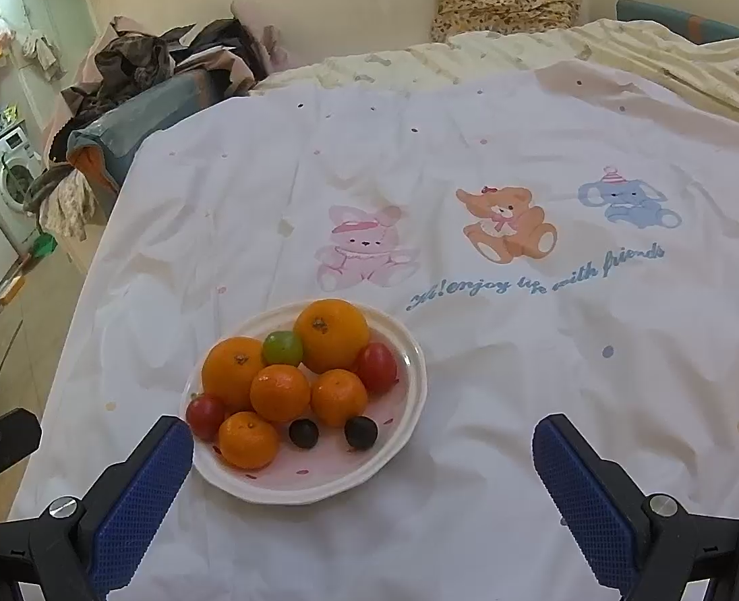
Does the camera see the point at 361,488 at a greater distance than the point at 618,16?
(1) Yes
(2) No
2
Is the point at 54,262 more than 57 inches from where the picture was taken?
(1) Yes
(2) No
1
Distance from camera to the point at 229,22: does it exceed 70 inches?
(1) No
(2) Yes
1
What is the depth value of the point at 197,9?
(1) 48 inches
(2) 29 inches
1
